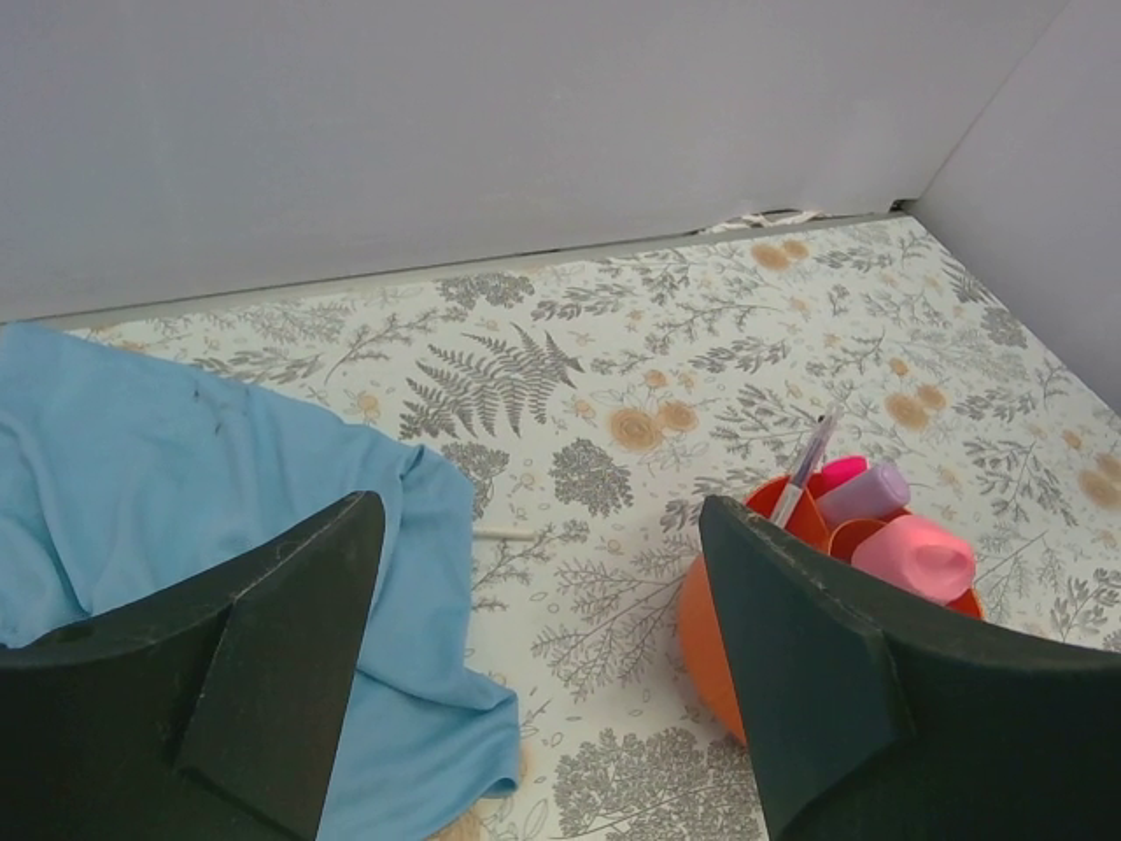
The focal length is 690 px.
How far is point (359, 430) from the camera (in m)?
0.43
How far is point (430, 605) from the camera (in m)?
0.38
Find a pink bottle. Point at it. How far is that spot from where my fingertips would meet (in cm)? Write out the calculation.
Where the fingertips would meet: pixel (540, 510), depth ≈ 14.9 cm
Pink bottle: pixel (913, 552), depth ≈ 30.0 cm
Ahead = object depth - fingertip depth = 30.0 - 14.9 = 15.1 cm
Right of the fingertips ≈ 16.3 cm
Down from the fingertips ≈ 3.7 cm
Distance = sqrt(ahead^2 + right^2 + down^2) = sqrt(15.1^2 + 16.3^2 + 3.7^2) = 22.5 cm
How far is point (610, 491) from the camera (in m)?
0.47
